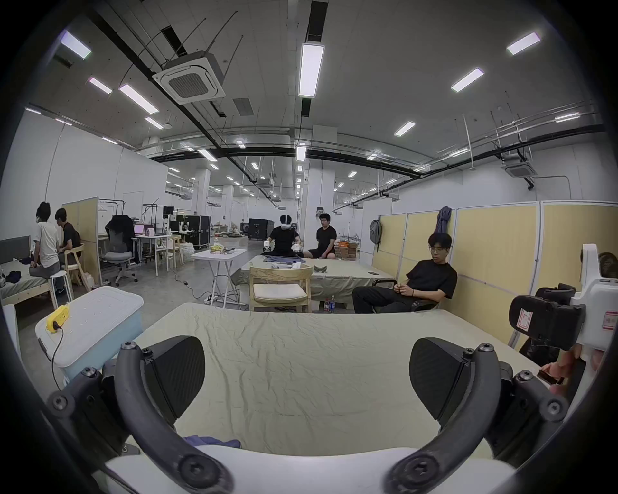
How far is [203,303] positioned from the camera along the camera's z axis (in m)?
2.02

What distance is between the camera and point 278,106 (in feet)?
16.27

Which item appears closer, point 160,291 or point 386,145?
point 160,291

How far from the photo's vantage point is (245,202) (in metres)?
7.77

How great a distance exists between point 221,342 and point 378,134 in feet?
26.82

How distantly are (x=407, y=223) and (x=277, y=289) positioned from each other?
2.08 m

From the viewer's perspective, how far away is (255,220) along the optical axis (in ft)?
25.69

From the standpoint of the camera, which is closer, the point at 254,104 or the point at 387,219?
the point at 387,219

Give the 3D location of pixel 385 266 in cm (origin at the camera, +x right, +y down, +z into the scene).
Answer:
(131.6, 31.3, 296.4)

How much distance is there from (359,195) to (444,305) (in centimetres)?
743.4

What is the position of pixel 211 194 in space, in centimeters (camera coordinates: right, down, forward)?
(-440.3, -242.2, 731.3)

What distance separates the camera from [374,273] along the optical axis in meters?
2.41

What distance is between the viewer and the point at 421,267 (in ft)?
5.04

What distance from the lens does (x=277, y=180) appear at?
7.70 metres

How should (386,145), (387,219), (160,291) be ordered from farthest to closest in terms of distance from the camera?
(386,145)
(387,219)
(160,291)

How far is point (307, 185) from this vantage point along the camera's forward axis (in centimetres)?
667.7

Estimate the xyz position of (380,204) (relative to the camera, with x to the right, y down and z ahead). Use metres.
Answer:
(1.473, -0.910, 3.547)

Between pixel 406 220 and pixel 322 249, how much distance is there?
69.84 inches

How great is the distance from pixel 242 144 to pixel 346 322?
6.88 metres

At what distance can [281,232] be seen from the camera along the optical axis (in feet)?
10.93

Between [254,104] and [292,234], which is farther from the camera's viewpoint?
[254,104]

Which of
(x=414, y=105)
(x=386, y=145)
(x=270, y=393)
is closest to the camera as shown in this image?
(x=270, y=393)

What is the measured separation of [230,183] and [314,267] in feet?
22.97
